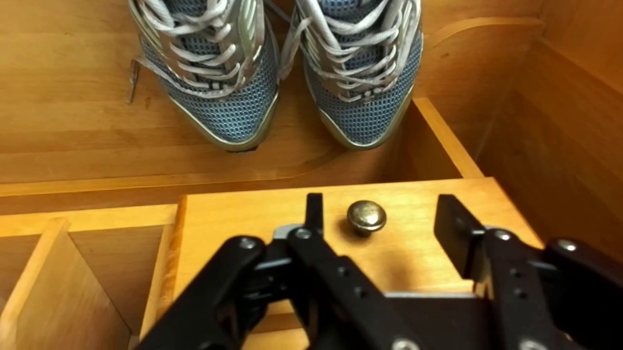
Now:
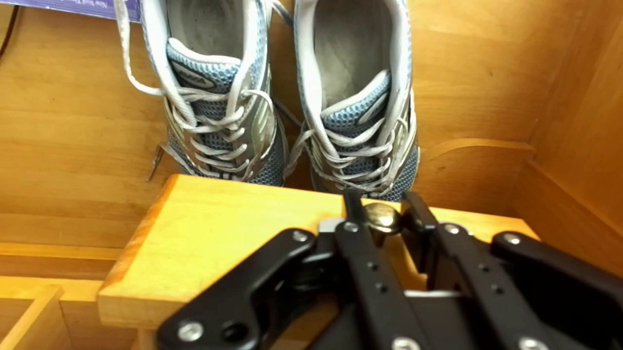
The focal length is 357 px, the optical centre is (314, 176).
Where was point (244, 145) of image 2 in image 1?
[232, 45]
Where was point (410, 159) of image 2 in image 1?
[414, 46]
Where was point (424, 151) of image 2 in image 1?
[426, 37]
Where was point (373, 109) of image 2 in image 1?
out of view
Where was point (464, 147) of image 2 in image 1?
[469, 28]
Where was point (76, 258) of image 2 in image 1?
[72, 192]
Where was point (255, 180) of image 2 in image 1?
[249, 87]
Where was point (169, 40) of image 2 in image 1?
out of view
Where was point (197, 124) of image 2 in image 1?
[175, 24]
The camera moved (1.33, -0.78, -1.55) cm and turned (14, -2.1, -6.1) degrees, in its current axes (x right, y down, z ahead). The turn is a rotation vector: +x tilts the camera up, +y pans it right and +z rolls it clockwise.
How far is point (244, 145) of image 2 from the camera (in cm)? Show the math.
Match in image 1: (232, 45)
Lens distortion: small
Corrected for the turn = (232, 45) rotated by (-14, 2.1, 6.1) degrees = (259, 131)
Disparity in x = 259 - 244 = 15 px
Pixels from centre = 259 - 314 = -55 px
Depth = (focal length * move right - pixels from centre * move ahead) / disparity = (357 * 1.33 - (-55) * (-1.55)) / 15 = (474.81 - 85.25) / 15 = 389.56 / 15 = 26.0 cm
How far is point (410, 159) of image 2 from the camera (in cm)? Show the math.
Match in image 1: (414, 46)
Lens distortion: small
Corrected for the turn = (414, 46) rotated by (-14, 2.1, 6.1) degrees = (431, 149)
Disparity in x = 431 - 410 = 21 px
Pixels from centre = 431 - 314 = 117 px
Depth = (focal length * move right - pixels from centre * move ahead) / disparity = (357 * 1.33 - 117 * (-1.55)) / 21 = (474.81 - (-181.35)) / 21 = 656.16 / 21 = 31.2 cm
